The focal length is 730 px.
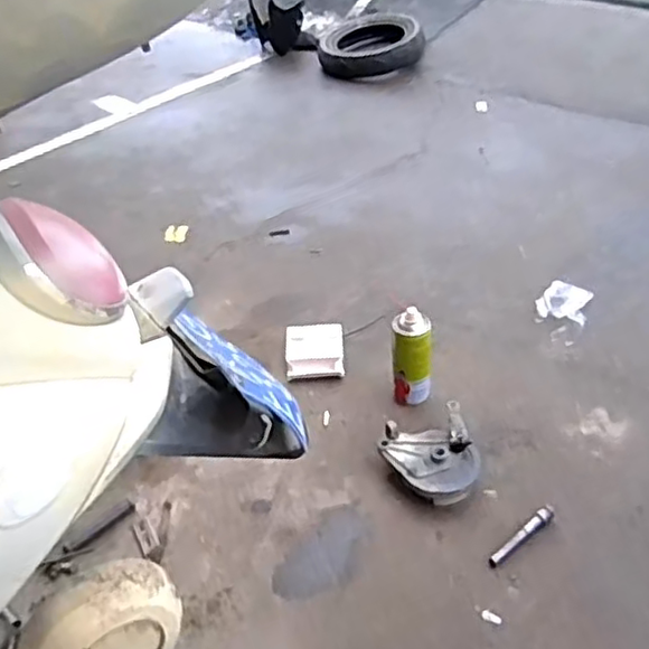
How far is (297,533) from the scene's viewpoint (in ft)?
3.518

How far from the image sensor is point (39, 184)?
201.6 cm

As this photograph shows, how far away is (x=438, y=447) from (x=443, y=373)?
0.709ft

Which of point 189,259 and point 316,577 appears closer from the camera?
point 316,577

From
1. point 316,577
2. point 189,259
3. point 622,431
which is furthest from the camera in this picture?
point 189,259

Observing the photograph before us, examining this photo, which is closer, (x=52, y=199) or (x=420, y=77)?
(x=52, y=199)

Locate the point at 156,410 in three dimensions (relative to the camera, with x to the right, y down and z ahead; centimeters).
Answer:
(-13.2, 6.7, 57.3)

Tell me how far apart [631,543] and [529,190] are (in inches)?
39.79

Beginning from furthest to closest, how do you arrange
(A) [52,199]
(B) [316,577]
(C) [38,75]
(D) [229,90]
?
(D) [229,90]
(A) [52,199]
(B) [316,577]
(C) [38,75]

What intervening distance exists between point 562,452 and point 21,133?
1805mm

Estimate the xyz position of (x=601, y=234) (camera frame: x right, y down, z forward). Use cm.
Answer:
(61.1, -19.9, 160.9)

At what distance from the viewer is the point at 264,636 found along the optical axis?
951mm

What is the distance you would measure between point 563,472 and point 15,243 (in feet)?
2.911

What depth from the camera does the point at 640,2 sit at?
2.314 m

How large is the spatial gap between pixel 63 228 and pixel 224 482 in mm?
694

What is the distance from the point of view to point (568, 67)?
2337 mm

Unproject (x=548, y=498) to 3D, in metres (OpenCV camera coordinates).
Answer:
(0.333, 0.258, 1.076)

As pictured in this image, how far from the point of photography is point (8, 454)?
0.467 m

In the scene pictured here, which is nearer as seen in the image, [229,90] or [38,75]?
[38,75]

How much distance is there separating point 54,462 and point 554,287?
115.1 cm

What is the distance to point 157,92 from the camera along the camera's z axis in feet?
7.848

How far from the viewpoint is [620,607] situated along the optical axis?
94.4 cm

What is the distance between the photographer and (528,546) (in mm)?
1014
